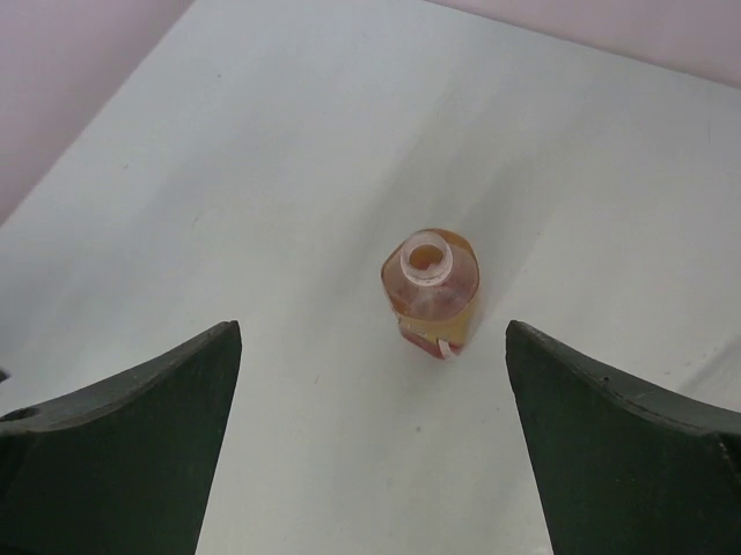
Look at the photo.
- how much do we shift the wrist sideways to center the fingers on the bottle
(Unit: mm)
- right 34 millimetres
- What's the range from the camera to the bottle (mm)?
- about 265 millimetres
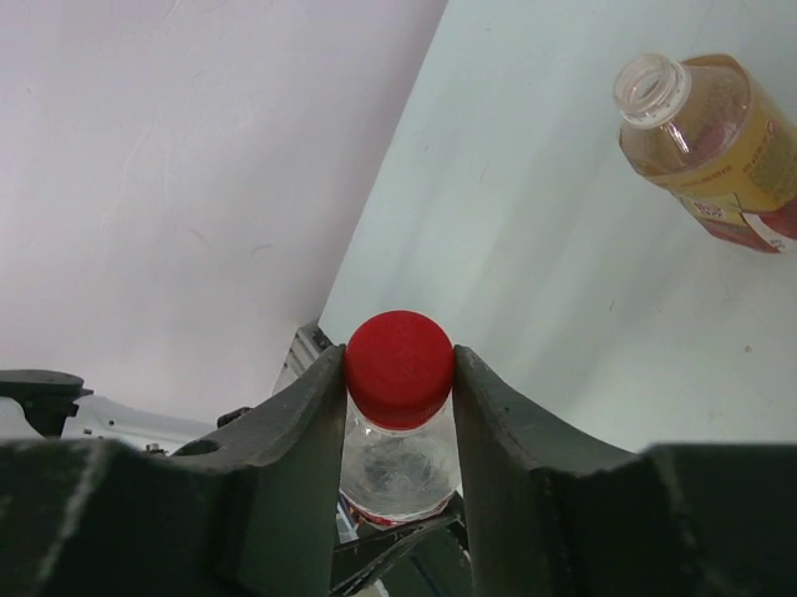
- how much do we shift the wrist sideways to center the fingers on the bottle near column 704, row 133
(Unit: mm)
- right 144 millimetres
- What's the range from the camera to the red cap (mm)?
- about 130 millimetres
